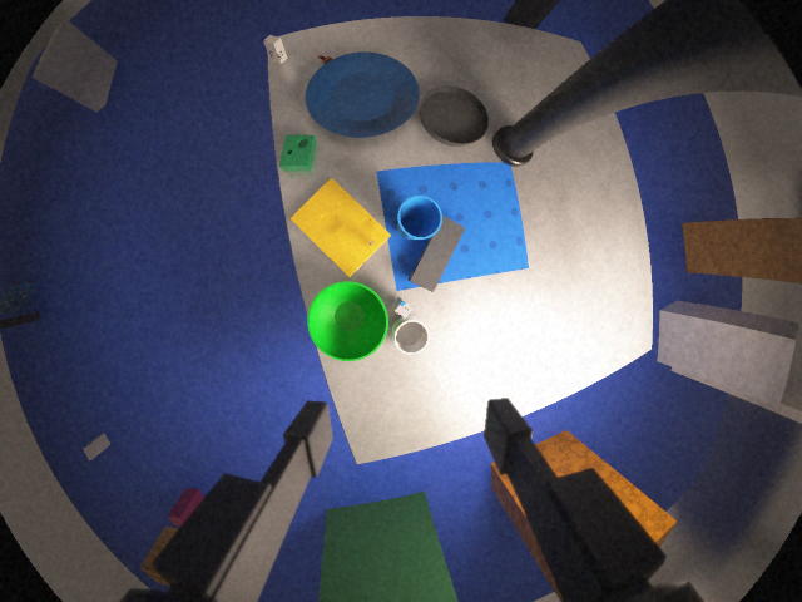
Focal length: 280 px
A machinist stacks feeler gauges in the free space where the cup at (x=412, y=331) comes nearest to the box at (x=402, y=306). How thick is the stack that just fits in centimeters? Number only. 0.8
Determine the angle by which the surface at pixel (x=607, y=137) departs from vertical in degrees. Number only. 90
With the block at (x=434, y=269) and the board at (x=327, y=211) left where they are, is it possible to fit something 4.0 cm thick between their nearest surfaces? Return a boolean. True
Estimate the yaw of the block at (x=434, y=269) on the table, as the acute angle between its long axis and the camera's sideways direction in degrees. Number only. 63
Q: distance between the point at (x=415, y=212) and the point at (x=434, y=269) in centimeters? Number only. 10.3
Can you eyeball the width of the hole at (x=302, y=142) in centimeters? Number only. 2.0
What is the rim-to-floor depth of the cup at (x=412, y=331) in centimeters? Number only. 4.5
